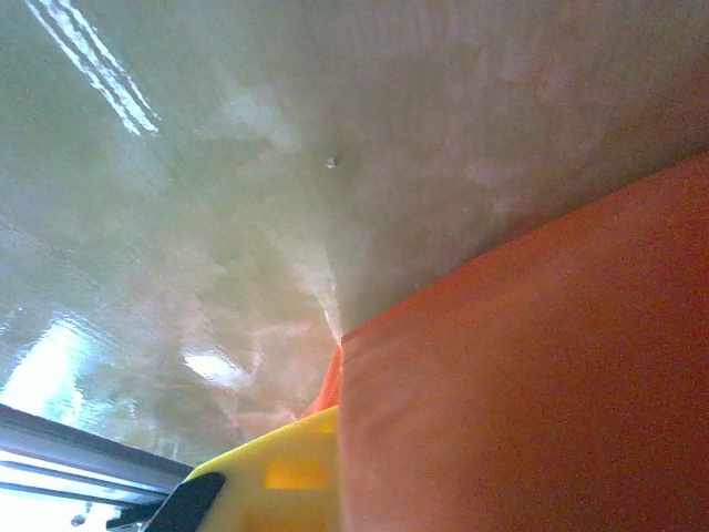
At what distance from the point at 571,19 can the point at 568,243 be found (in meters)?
0.048

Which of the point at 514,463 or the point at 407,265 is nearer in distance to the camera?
the point at 514,463

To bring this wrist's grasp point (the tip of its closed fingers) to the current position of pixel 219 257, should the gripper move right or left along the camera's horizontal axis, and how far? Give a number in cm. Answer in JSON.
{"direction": "left", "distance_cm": 3.6}

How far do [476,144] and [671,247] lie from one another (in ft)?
0.145

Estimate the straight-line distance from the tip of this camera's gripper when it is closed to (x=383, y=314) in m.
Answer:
0.055

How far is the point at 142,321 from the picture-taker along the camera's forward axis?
0.133 m

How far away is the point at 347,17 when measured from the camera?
7.1cm

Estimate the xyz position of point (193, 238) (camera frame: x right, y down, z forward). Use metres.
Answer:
(-0.040, -0.007, 0.107)

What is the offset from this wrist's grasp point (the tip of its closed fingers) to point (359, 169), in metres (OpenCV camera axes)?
(0.000, -0.051, 0.002)

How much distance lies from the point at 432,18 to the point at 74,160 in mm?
72

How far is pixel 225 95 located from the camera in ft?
0.257

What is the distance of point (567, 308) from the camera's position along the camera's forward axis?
0.087 m

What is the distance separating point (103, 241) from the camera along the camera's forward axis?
102 millimetres

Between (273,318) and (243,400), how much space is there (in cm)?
7.3

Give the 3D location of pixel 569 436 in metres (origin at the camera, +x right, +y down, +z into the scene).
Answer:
(0.033, 0.026, 0.066)

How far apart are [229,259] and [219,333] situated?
0.040 metres

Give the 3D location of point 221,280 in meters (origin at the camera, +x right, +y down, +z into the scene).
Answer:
(-0.038, 0.004, 0.122)

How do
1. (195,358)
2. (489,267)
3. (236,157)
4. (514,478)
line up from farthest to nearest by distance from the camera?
(195,358), (489,267), (236,157), (514,478)

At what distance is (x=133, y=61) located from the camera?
71mm

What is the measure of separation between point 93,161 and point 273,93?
0.125ft

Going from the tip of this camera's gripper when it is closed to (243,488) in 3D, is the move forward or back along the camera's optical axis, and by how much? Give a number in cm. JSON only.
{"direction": "back", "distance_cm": 3.4}

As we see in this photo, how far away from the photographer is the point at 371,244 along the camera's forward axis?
0.120 meters

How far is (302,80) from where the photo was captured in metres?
0.078

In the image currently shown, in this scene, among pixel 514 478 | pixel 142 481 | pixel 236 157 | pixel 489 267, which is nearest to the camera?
pixel 514 478

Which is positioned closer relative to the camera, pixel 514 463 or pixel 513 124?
pixel 514 463

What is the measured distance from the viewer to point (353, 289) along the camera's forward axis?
137 millimetres

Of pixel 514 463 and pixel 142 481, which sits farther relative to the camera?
pixel 142 481
